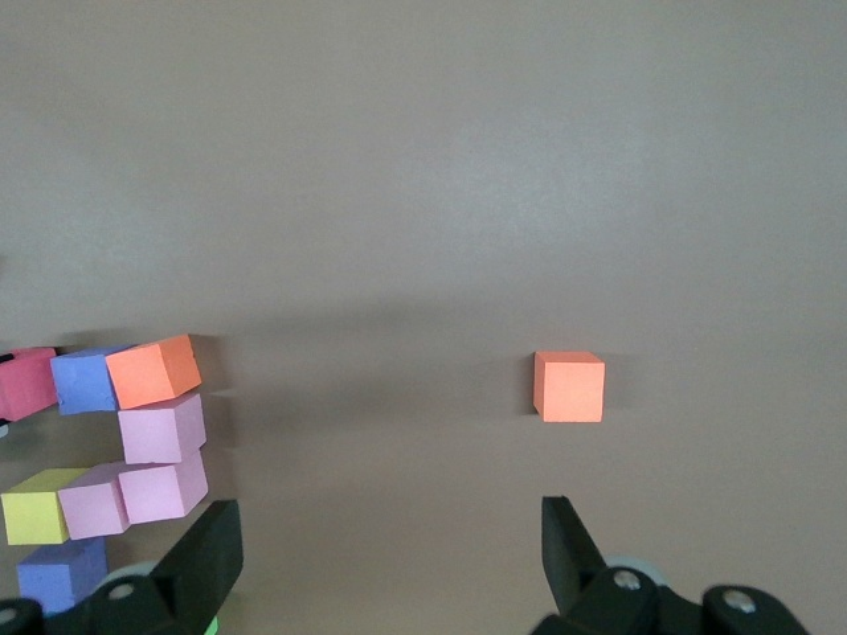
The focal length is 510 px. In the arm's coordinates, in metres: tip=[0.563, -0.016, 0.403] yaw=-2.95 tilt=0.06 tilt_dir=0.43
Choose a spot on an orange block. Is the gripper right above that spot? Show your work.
Orange block: at (569, 376)
Spot straight below the gripper: (435, 324)
Error right in the picture ~ 0.136 m
Error up in the picture ~ -0.046 m
Picture right, in the arm's axes = (cos(yaw), sin(yaw)) = (cos(-2.95), sin(-2.95)) = (-0.982, -0.190)
Picture up, in the arm's axes = (-sin(yaw), cos(yaw)) = (0.190, -0.982)
Move = error right * picture right + error up * picture up = 0.136 * (-0.982, -0.190) + (-0.046) * (0.190, -0.982) = (-0.142, 0.019) m
Target = tip + move = (0.563, -0.016) + (-0.142, 0.019) = (0.421, 0.003) m
Length of the move = sqrt((-0.142)**2 + 0.019**2) = 0.143 m
Lined up (within 0.02 m)? 0.143 >= 0.02, so no
